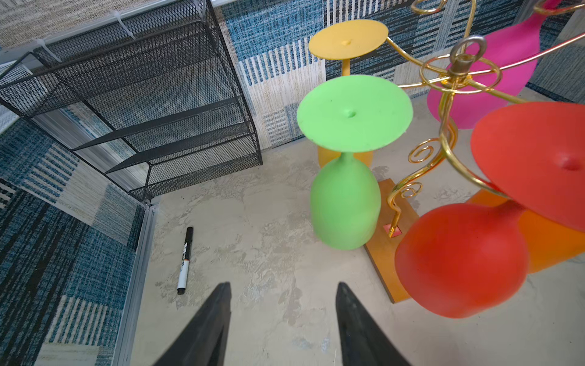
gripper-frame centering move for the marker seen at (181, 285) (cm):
20.7 to the left; 30.0 down
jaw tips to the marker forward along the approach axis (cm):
23.5
